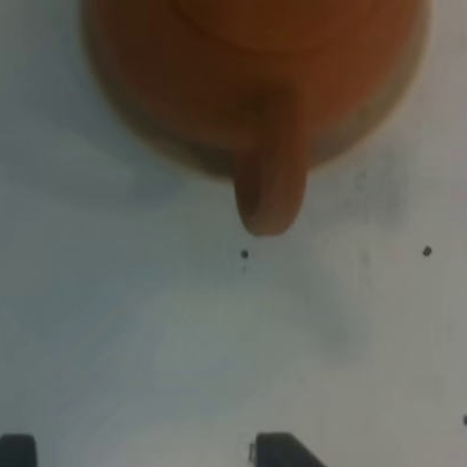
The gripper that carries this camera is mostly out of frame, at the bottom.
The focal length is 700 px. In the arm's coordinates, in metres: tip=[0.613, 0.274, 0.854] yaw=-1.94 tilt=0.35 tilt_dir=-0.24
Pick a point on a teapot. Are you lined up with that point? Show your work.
Teapot: at (253, 59)
Going straight down, the gripper lands at: (157, 353)
Gap right in the picture ≈ 0.025 m
Gap up in the picture ≈ 0.082 m
Picture right, in the arm's axes = (cos(yaw), sin(yaw)) = (cos(-1.94), sin(-1.94)) = (-0.361, -0.933)
Picture up, in the arm's axes = (-sin(yaw), cos(yaw)) = (0.933, -0.361)
Move = gap right × picture right + gap up × picture up = 0.025 × (-0.361, -0.933) + 0.082 × (0.933, -0.361) = (0.067, -0.053) m
Target = tip + move = (0.613, 0.274) + (0.067, -0.053) = (0.680, 0.221) m
Distance to move = √(0.067² + (-0.053)²) = 0.085 m
Lined up (within 0.02 m)? 0.085 ≥ 0.02, so no
